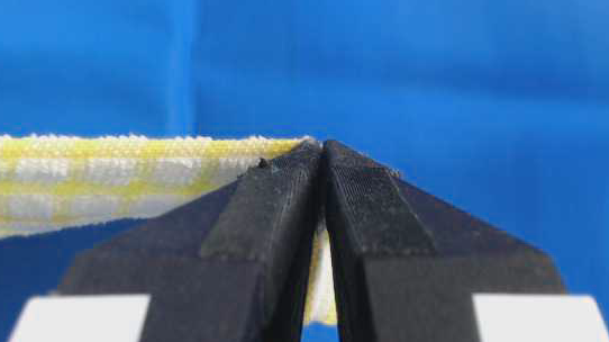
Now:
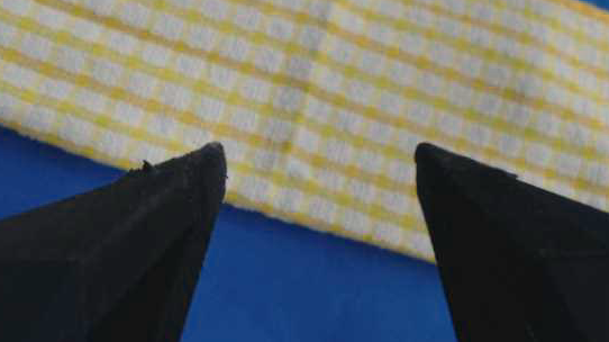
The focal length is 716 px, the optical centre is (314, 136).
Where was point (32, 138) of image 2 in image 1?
out of view
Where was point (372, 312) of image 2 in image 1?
out of view
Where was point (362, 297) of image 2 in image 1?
out of view
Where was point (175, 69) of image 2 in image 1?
out of view
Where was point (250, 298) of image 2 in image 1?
out of view
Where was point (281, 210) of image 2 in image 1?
out of view
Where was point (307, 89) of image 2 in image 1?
out of view
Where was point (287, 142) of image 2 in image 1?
out of view
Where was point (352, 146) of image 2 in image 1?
out of view
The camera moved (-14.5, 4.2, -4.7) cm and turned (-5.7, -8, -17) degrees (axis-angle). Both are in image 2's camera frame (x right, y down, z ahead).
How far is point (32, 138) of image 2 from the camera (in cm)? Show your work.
In image 1: out of view, so can't triangulate
Estimated depth: about 26.4 cm
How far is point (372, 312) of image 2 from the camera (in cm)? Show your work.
In image 1: out of view, so can't triangulate
Estimated depth: about 27.2 cm
